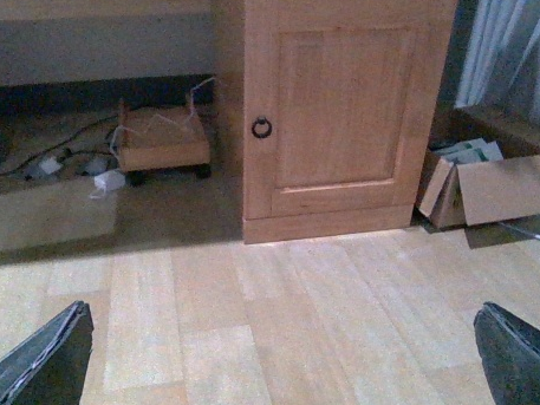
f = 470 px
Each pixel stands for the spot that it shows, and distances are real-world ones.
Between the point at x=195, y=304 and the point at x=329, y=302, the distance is 25.7 cm.
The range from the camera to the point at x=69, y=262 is 99.6 cm.
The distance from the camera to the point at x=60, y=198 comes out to 123.6 cm.
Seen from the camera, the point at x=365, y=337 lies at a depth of 83.4 cm.
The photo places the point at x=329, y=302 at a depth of 90.8 cm.
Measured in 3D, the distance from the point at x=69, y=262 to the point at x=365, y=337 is 63.6 cm.
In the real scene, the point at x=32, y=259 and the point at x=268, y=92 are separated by 62.9 cm, point to point.
